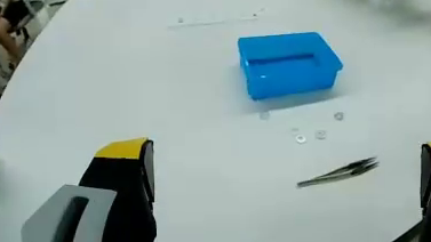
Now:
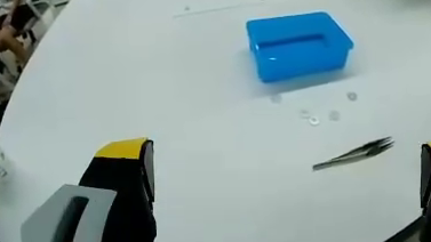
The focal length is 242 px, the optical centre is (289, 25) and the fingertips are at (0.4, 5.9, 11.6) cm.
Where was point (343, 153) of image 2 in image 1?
[328, 172]
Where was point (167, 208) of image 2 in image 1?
[165, 213]
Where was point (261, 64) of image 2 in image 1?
[251, 81]
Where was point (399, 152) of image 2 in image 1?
[385, 170]
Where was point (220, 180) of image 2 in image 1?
[209, 193]
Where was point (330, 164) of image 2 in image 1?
[316, 182]
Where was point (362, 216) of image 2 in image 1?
[347, 232]
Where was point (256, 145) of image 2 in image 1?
[245, 160]
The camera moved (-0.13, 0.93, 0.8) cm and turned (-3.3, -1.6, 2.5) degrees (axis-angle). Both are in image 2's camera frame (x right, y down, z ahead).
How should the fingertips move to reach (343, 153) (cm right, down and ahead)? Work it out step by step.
Match in image 1: (328, 172)
Lens distortion: too large to triangulate
Depth by eye ≈ 28.7 cm
Right of the camera ≈ 7.3 cm
Down from the camera ≈ 17.4 cm
Offset = (right, down, depth) - fingertips = (7.3, 17.4, 28.7) - (0.4, 5.9, 11.6) = (6.9, 11.5, 17.1) cm
If I closed now, would that point be between the fingertips? no
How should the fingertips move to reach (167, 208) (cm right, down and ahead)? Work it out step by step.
Match in image 1: (165, 213)
Lens distortion: too large to triangulate
Depth by eye ≈ 19.7 cm
Right of the camera ≈ -14.5 cm
Down from the camera ≈ 21.7 cm
Offset = (right, down, depth) - fingertips = (-14.5, 21.7, 19.7) - (0.4, 5.9, 11.6) = (-14.9, 15.8, 8.1) cm
If I closed now, would that point be between the fingertips? no
